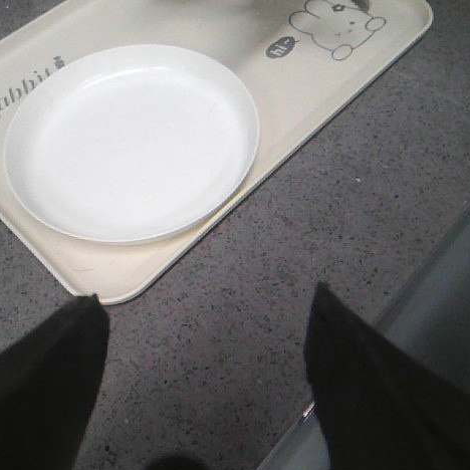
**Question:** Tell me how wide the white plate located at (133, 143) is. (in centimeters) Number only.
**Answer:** 18.2

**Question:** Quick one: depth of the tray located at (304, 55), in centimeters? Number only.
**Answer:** 41.2

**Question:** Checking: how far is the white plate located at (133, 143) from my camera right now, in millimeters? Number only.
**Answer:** 372

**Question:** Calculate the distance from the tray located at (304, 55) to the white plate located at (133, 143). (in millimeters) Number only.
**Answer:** 163

